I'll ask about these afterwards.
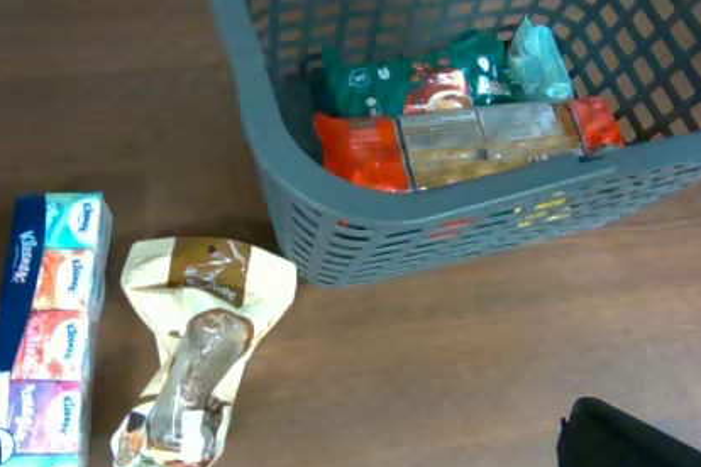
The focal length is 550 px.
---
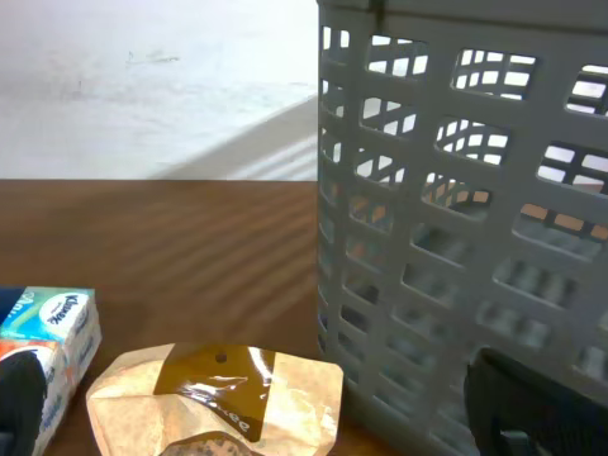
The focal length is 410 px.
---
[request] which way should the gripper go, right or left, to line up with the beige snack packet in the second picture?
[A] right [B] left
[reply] B
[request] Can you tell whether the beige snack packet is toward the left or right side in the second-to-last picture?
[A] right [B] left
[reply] B
